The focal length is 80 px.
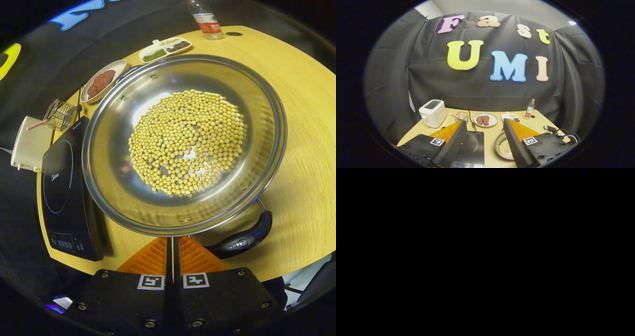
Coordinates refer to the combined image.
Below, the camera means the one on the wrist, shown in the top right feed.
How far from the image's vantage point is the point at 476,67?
731mm

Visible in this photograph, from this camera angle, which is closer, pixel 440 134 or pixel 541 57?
pixel 440 134

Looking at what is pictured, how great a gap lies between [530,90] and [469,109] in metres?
0.708

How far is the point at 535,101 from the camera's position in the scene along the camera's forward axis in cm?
81.3

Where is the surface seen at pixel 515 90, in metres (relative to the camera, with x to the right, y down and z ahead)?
(0.306, 0.078, 0.784)

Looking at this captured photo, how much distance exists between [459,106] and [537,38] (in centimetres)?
127.9

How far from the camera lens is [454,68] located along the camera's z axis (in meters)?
0.727

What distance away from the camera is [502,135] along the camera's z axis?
0.371 m

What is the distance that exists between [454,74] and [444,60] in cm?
19.6

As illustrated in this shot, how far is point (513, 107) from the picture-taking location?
83.0 centimetres

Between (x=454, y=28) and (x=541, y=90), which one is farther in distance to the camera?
(x=541, y=90)

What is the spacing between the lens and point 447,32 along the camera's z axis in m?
0.635

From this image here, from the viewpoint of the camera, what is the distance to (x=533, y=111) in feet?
2.524

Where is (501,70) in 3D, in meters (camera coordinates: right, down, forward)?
(0.154, -0.145, 0.749)

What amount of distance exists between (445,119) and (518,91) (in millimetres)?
784

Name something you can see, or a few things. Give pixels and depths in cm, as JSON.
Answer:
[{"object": "bench", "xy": [495, 133], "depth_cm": 48.3}]

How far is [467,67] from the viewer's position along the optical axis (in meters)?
0.725

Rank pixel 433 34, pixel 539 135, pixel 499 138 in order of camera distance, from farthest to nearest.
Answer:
pixel 433 34, pixel 499 138, pixel 539 135
